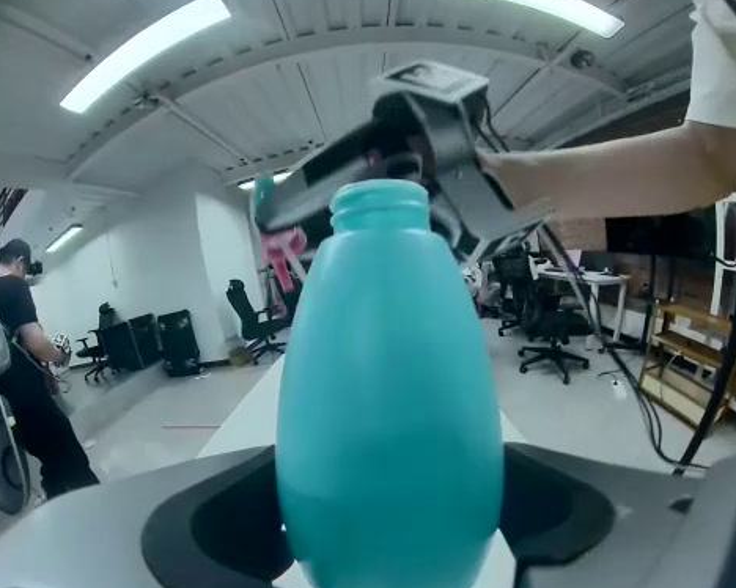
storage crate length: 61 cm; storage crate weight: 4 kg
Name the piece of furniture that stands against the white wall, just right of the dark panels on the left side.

a black office chair

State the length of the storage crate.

61 cm

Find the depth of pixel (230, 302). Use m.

3.17m.

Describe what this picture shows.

A wide-angle view of an office-like room with a teal bottle held up close between gripper jaws, a dark device and a bare arm behind it, and a person in black on the left.

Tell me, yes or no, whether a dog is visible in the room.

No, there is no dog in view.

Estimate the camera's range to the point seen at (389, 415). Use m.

0.05m.

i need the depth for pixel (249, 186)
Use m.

3.51m.

